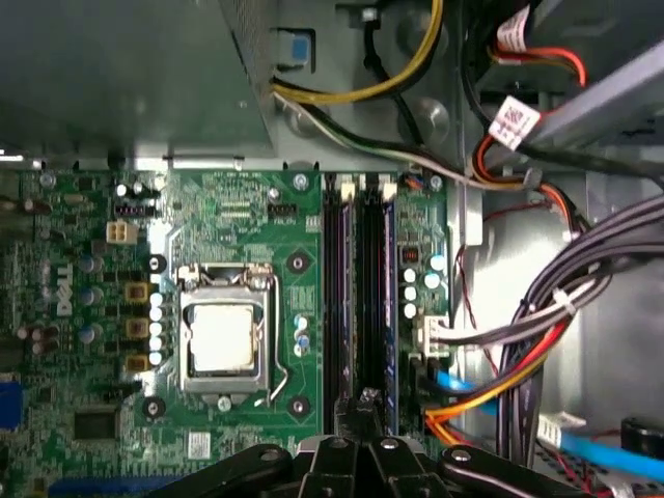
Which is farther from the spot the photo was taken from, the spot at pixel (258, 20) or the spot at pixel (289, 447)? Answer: The spot at pixel (289, 447).
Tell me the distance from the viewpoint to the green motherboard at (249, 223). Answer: 21.9 centimetres.
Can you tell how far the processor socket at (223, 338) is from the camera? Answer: 21.1 centimetres.
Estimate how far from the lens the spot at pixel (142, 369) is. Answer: 20.6 centimetres.
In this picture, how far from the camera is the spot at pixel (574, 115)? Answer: 13.2 centimetres.
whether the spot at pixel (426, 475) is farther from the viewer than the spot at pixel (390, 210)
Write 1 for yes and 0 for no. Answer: 0
